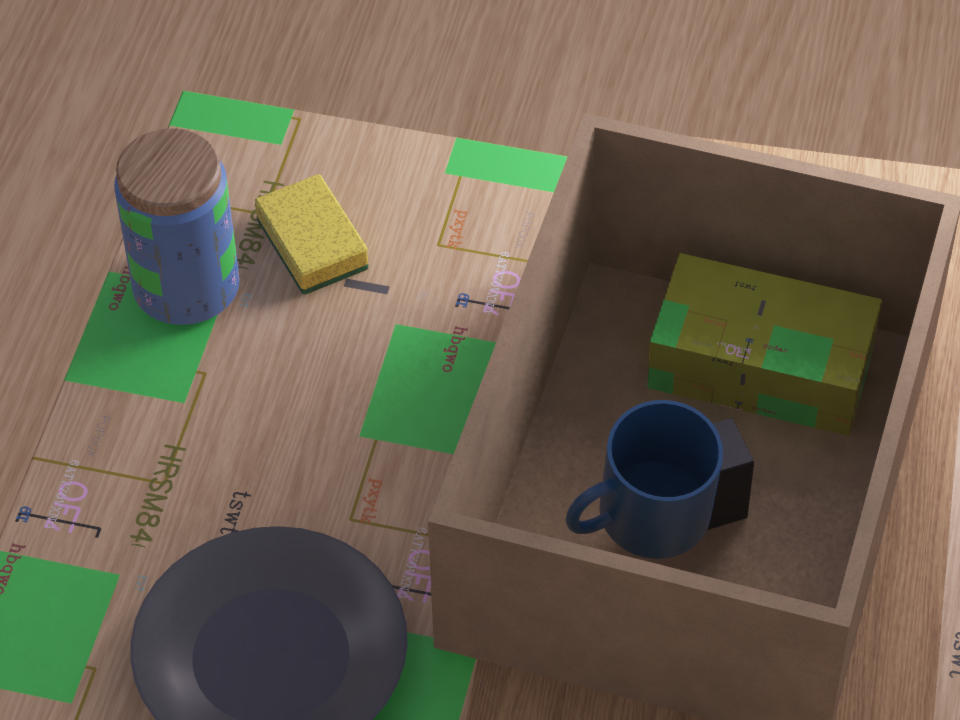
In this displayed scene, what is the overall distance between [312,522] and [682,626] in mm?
342

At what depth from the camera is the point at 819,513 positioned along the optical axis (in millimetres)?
2115

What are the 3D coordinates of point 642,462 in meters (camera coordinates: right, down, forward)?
(0.121, 0.076, 2.044)

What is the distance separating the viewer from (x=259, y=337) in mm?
2229

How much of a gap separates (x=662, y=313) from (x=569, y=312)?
0.331 ft

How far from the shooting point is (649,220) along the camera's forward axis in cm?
220.3

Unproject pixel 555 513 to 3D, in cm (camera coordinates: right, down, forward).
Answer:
(5.8, 11.9, 211.8)

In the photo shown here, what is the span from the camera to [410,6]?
12.228ft

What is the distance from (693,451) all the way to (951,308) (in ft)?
1.117

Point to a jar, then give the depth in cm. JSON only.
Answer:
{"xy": [177, 226], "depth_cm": 213.2}

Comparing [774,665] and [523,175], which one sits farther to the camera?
[523,175]

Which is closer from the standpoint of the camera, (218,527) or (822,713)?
(822,713)

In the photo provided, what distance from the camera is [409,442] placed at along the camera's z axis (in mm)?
2164

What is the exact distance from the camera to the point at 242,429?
85.58 inches

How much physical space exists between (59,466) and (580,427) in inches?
16.19

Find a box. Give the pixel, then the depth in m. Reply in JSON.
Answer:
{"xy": [763, 344], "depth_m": 2.134}

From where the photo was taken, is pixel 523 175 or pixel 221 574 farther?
pixel 523 175

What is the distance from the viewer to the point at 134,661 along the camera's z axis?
2.019m

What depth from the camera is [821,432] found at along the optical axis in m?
2.161
